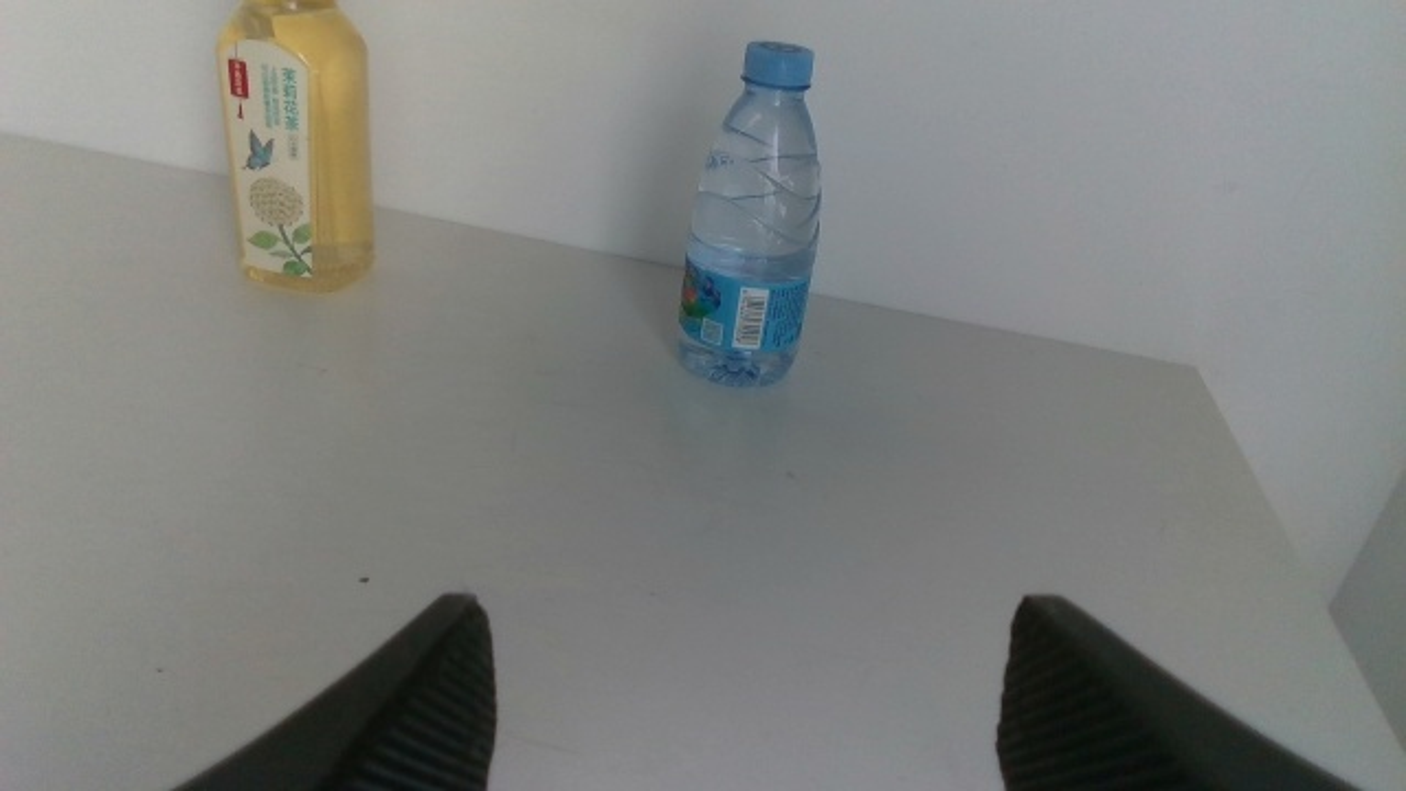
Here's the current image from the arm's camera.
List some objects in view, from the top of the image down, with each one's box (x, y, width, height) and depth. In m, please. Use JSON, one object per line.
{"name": "yellow tea bottle", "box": [217, 0, 156, 292], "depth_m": 0.496}
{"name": "clear plastic water bottle", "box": [679, 42, 143, 345], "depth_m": 0.483}

